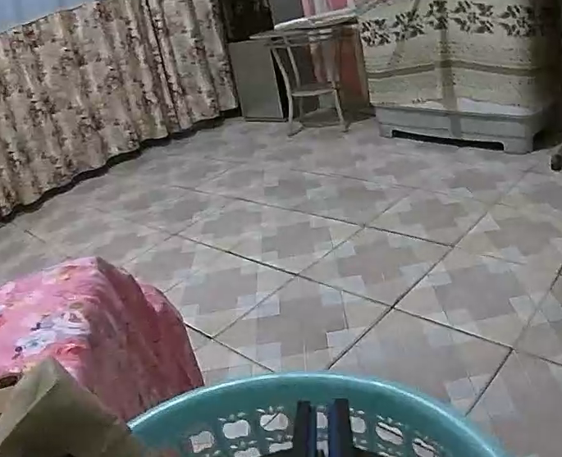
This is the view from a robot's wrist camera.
Taking depth into account, what's the distance between the surface at 523,367 and the basket at 194,411? Round it. Reply in plain English. The estimated distance from the basket at 194,411 to the surface at 523,367 is 0.8 meters.
how far behind the tissue at 55,414, depth-wise, is the basket at 194,411? Round it. Reply in plain English. With the tissue at 55,414 set to zero depth, the basket at 194,411 sits at 0.1 meters.
Say which is more distant from the camera: the surface at 102,10 or the surface at 404,110. Reply in plain English. In terms of distance to the camera, between the surface at 102,10 and the surface at 404,110 the larger belongs to the surface at 102,10.
